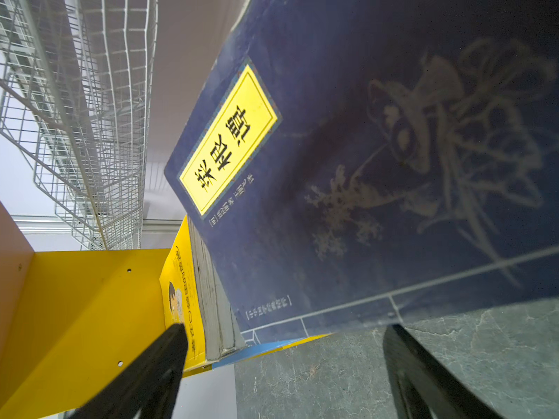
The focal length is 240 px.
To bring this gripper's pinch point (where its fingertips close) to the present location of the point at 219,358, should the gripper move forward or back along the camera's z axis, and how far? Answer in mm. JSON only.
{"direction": "forward", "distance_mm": 129}

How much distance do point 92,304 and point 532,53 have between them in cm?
49.4

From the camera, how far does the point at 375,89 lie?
2.89 inches

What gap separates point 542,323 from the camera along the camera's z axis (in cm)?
17.0

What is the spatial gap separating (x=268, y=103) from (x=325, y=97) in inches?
1.18

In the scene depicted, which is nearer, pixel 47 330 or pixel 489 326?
pixel 489 326

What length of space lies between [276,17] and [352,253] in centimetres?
9.4

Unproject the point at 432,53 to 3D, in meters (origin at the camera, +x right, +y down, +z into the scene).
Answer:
(0.041, -0.040, 0.061)

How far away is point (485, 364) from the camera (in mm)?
198

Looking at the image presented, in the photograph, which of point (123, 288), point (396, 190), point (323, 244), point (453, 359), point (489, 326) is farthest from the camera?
point (123, 288)

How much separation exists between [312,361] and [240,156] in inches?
15.14

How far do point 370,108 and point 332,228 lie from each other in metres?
0.043

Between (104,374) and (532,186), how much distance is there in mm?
473

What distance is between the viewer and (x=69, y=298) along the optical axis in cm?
35.9

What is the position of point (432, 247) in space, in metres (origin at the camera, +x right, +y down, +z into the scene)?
(0.045, 0.010, 0.069)

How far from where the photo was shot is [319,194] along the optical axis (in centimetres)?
9.6

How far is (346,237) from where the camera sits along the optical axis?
0.090 m

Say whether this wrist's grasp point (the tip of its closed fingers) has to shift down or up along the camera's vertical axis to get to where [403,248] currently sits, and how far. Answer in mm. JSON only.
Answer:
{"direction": "up", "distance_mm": 36}

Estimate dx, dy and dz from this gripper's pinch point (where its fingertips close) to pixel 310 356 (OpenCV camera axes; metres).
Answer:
(0.052, 0.183, 0.306)

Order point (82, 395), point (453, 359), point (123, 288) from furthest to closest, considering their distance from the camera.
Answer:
1. point (123, 288)
2. point (82, 395)
3. point (453, 359)

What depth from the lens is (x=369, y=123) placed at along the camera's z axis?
0.077 metres

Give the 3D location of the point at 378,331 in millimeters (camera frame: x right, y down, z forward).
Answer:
(121, 139, 290)

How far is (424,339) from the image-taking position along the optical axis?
0.792 feet

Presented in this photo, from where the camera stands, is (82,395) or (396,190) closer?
(396,190)

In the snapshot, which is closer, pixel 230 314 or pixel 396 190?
pixel 396 190

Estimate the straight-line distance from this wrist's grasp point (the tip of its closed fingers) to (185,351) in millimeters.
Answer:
40

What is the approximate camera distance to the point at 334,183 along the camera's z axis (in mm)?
90
